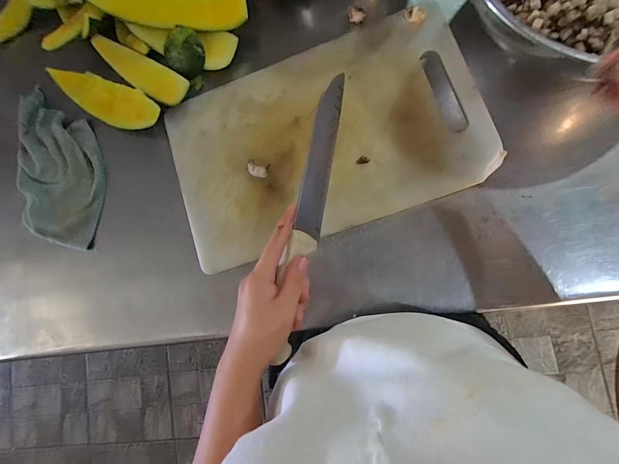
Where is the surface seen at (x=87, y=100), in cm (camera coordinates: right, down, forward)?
(-31.8, -18.8, 45.3)

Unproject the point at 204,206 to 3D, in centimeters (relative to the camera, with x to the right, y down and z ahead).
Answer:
(-14.1, -3.4, 42.3)

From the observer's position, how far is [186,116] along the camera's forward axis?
0.446 m

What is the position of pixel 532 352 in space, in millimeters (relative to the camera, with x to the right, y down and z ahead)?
(745, 403, 1054)

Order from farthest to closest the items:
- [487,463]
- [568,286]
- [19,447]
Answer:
[19,447], [568,286], [487,463]

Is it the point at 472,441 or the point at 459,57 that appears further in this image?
the point at 459,57

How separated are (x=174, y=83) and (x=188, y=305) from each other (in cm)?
31.0

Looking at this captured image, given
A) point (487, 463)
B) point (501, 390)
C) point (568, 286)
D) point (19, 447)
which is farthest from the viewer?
point (19, 447)

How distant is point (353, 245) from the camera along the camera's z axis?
15.22 inches

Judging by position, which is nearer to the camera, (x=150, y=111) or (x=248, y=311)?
(x=248, y=311)

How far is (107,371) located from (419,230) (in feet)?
4.893

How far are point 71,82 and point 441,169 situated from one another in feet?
1.678

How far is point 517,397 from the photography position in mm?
158

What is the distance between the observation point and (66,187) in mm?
448

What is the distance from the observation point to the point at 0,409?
1340 mm

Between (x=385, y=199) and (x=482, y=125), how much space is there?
0.470 ft

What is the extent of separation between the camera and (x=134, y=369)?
4.297ft

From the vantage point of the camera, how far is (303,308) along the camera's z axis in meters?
0.324

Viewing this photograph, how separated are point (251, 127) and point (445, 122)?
0.246 metres

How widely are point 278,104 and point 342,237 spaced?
19.8cm

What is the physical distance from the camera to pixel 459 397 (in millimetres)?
164

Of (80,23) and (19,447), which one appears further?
(19,447)

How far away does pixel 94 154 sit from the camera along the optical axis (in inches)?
18.11
